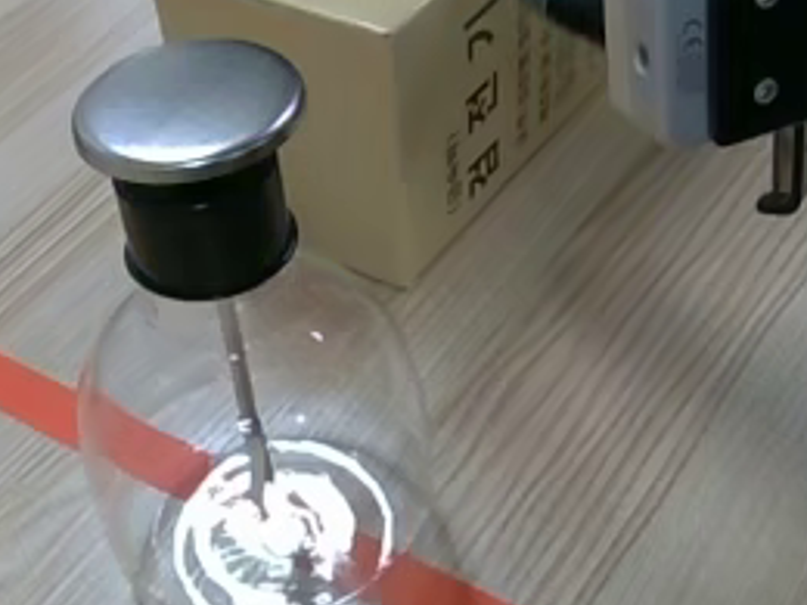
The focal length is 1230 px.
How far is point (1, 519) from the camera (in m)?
0.39
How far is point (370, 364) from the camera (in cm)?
30.0
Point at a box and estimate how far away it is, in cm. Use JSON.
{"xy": [442, 82], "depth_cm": 38.4}
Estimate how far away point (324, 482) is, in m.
0.31
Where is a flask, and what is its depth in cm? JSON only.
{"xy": [256, 439], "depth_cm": 29.3}
